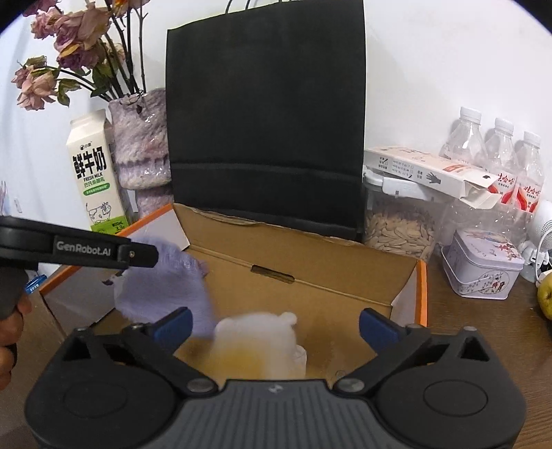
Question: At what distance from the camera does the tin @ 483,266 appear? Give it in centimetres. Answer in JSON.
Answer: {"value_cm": 23.1}

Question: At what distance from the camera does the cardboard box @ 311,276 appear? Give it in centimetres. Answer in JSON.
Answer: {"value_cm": 28.9}

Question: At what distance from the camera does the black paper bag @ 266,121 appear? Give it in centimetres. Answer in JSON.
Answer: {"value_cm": 25.3}

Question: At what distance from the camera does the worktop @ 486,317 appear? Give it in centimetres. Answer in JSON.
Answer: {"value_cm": 22.6}

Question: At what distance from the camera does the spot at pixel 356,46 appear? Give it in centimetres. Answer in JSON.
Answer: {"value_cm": 17.3}

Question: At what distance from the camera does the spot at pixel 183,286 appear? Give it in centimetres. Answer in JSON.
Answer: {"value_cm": 24.6}

